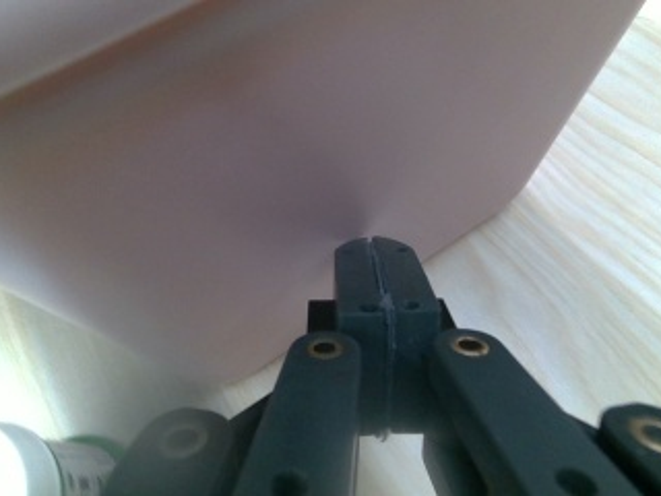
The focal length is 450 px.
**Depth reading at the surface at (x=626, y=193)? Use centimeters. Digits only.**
17.6

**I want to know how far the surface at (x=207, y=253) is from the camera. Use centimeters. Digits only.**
7.9

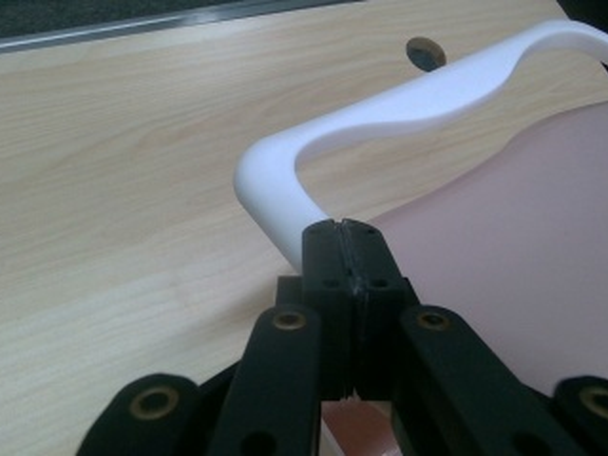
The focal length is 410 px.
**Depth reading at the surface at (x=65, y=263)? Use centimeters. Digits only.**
29.5

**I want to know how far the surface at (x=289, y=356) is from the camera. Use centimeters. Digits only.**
6.4

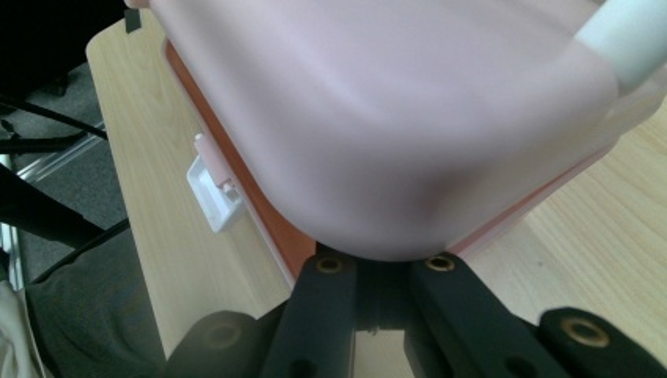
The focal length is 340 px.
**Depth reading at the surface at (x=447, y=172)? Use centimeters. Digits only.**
7.0

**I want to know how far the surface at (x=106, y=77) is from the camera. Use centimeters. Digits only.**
41.4

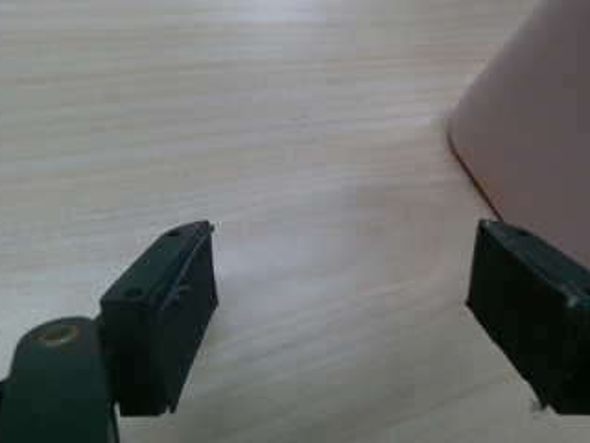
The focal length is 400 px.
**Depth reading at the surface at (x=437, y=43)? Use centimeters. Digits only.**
18.5

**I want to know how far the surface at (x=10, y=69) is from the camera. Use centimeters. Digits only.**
14.0

